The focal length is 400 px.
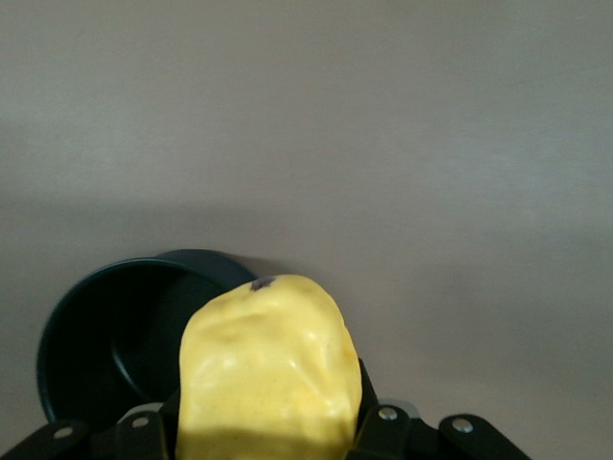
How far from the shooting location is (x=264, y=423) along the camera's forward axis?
0.116 m

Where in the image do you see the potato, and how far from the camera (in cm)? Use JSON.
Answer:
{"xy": [269, 379], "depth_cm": 11.9}

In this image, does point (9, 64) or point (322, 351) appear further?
point (9, 64)

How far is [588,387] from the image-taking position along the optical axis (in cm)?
33.8

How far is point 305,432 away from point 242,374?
0.082 feet

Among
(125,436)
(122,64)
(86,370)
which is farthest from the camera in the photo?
(122,64)

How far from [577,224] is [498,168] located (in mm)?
80

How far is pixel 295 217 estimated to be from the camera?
13.44 inches

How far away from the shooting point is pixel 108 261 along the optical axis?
14.01 inches

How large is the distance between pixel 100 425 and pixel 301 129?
0.929 ft

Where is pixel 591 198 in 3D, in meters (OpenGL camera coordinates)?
(0.232, 0.025, -0.324)

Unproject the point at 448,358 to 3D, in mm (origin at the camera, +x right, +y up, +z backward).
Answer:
(122, -111, -344)

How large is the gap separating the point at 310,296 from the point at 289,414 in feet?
0.121

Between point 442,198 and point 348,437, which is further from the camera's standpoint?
point 442,198

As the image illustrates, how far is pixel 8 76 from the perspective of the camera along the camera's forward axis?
347 mm

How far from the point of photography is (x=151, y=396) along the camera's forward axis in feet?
1.167

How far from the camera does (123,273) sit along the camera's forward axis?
1.091 feet

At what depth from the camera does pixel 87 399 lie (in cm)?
31.0
